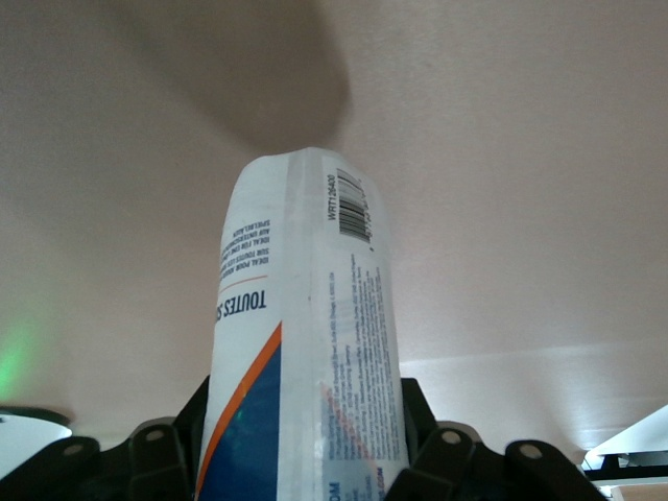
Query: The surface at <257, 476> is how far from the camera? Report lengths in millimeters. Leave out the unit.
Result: 99
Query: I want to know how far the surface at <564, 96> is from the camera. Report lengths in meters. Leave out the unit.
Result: 0.204
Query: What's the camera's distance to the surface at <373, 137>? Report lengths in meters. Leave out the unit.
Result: 0.219
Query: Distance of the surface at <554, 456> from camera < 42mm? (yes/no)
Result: no
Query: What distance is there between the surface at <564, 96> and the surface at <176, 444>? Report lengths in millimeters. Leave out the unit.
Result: 227
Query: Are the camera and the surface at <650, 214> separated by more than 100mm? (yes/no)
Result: yes
